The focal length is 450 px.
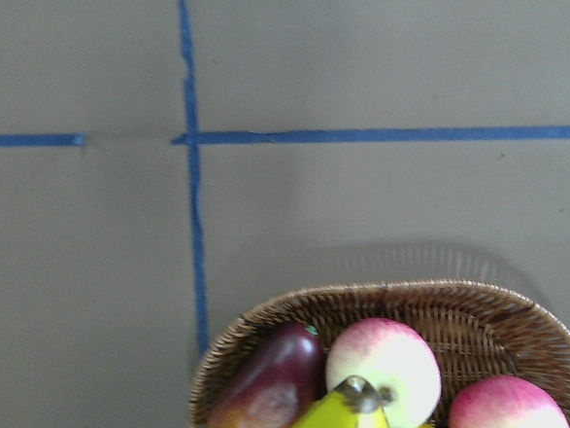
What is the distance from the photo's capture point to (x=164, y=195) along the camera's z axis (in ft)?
1.293

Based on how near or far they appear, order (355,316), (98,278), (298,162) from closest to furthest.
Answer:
(355,316) < (298,162) < (98,278)

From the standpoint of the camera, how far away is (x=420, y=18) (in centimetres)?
36.3

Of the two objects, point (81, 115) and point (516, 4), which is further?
point (81, 115)

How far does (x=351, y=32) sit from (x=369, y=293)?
0.211 m

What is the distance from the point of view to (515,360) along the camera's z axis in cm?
35.4

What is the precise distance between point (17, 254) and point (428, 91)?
0.388 metres

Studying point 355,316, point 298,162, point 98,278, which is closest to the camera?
point 355,316

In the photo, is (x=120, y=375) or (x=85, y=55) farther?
(x=120, y=375)

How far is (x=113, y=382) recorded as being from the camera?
16.45 inches

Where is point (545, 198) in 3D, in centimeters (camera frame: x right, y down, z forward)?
(21.7, -1.3, 37.0)

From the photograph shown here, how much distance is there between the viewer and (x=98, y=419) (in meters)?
0.423

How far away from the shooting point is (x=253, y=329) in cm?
34.7

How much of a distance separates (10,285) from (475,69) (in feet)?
1.474

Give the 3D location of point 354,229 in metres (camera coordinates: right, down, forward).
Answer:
(0.060, 0.013, 0.385)

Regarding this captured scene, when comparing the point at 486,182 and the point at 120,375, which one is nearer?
the point at 486,182

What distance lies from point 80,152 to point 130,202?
62mm

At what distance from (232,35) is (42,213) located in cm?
23.0

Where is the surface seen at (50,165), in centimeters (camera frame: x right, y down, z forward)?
(-20.6, -4.2, 40.0)

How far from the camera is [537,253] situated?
37.5 centimetres

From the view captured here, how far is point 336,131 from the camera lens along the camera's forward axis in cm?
37.6

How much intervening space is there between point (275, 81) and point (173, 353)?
0.258 metres

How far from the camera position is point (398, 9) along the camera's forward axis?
36.3 centimetres
